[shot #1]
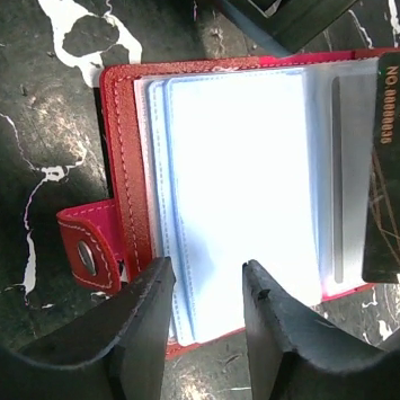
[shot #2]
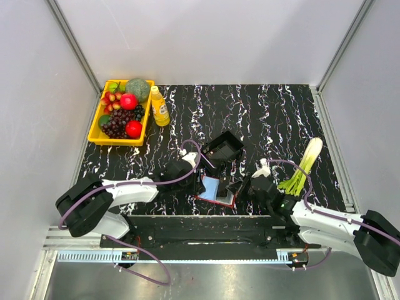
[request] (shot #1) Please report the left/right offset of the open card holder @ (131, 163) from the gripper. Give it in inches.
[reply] 0.9 in to the left
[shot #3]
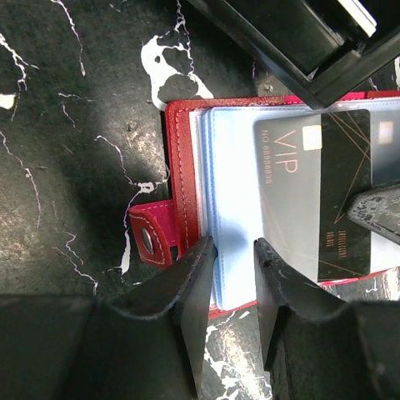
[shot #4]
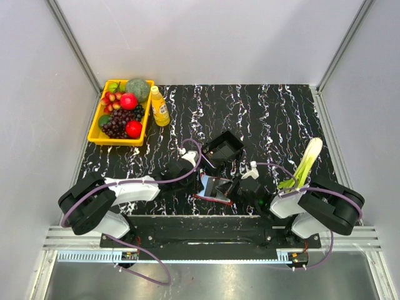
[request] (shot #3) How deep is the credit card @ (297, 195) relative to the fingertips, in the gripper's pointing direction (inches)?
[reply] 0.8 in
